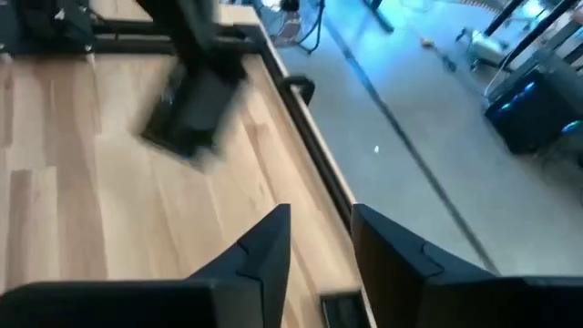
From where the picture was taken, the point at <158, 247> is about 14.3 inches away.
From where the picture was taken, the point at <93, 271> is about 12.9 inches away.
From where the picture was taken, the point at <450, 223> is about 69.3 inches away.
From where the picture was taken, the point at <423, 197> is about 71.2 inches away.
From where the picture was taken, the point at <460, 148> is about 87.3 inches away.
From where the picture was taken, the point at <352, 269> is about 16.9 inches away.
